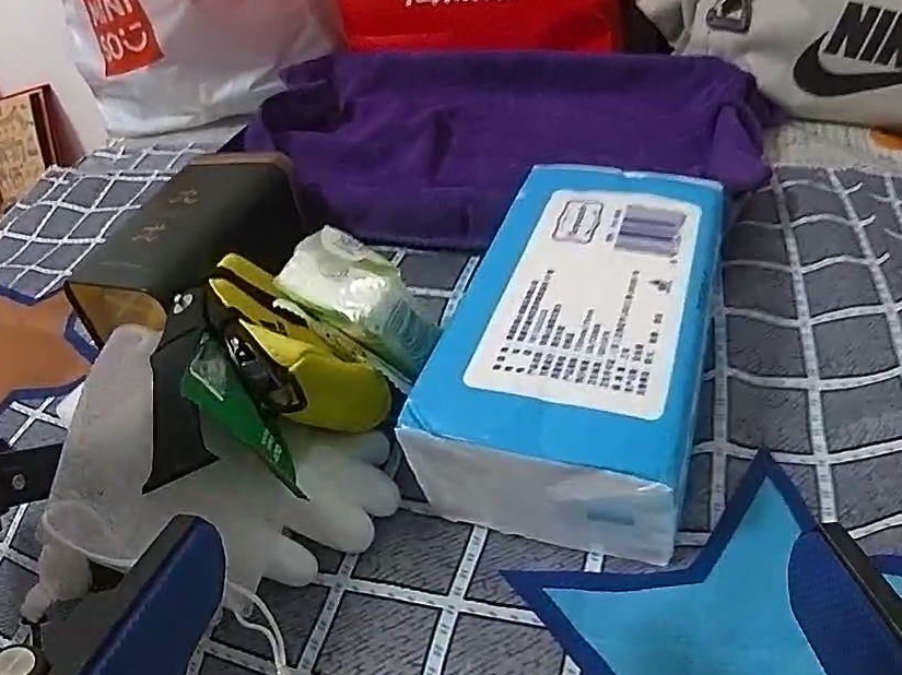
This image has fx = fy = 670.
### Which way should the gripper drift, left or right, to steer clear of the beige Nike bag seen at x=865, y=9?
Left

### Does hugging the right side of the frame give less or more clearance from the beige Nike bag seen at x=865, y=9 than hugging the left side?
Less

